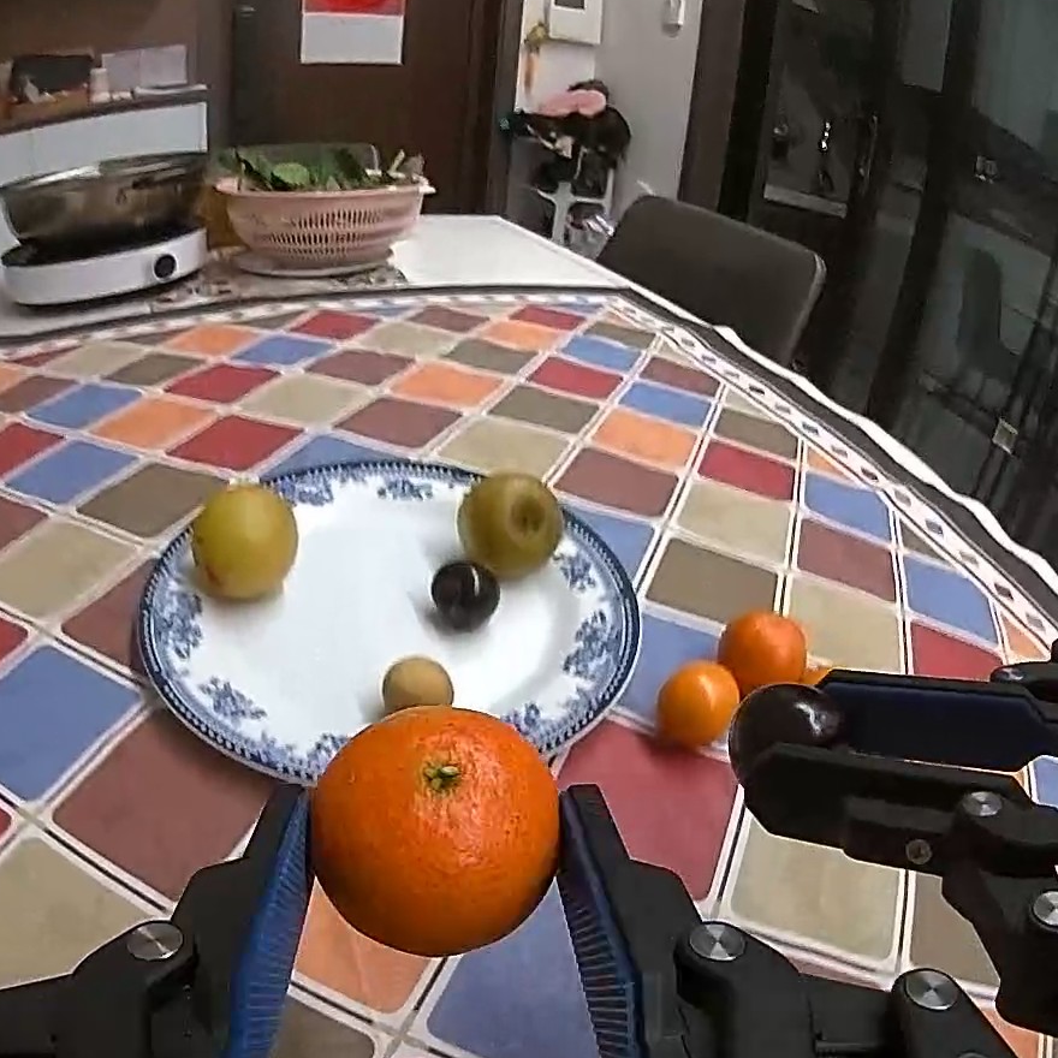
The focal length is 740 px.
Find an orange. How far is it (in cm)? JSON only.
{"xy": [432, 816], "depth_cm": 10.1}
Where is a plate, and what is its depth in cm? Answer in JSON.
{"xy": [272, 681], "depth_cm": 28.6}
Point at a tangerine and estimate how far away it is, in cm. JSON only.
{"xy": [766, 648], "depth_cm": 28.1}
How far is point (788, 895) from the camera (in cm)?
22.4
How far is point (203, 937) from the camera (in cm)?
8.1
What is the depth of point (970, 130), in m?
0.93
